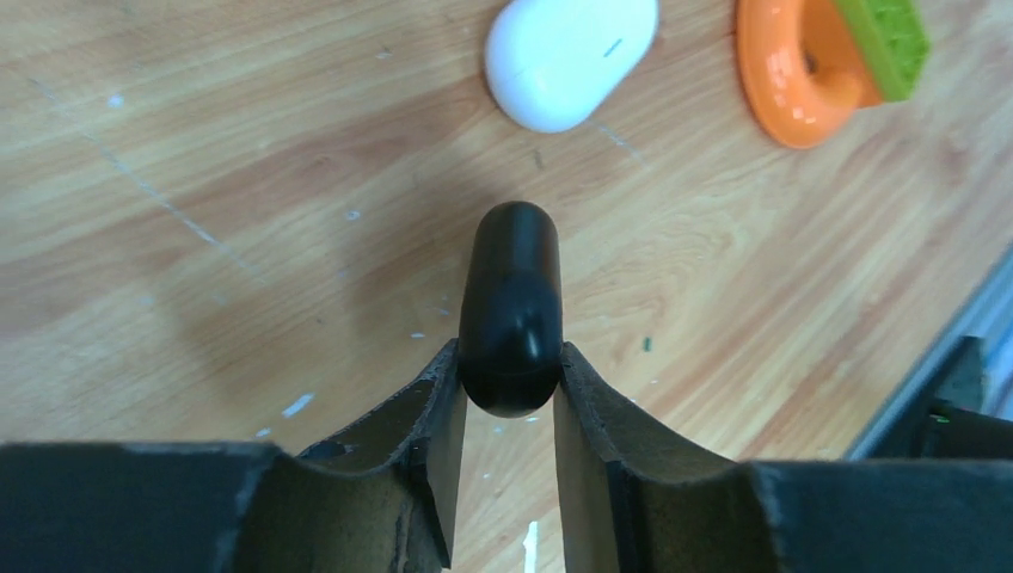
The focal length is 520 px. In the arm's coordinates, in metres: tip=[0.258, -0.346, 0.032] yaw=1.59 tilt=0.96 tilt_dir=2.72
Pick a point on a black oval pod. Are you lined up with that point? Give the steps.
Black oval pod: at (511, 309)
Going straight down, the gripper lands at: (476, 341)
Gap right in the image ≈ -0.016 m, ignoring height (the point only appears right of the landing spot because of the viewpoint)
Gap up in the image ≈ 0.015 m
Image right, in the arm's axes = (cos(yaw), sin(yaw)) = (cos(1.59), sin(1.59)) = (-0.019, 1.000)
Image up, in the arm's axes = (-sin(yaw), cos(yaw)) = (-1.000, -0.019)
Move = gap right × image right + gap up × image up = -0.016 × (-0.019, 1.000) + 0.015 × (-1.000, -0.019) = (-0.015, -0.016) m
New position = tip + move = (0.258, -0.346) + (-0.015, -0.016) = (0.243, -0.362) m
Length of the move = √((-0.015)² + (-0.016)²) = 0.022 m
Lined up (within 0.02 m)? 0.022 ≥ 0.02, so no
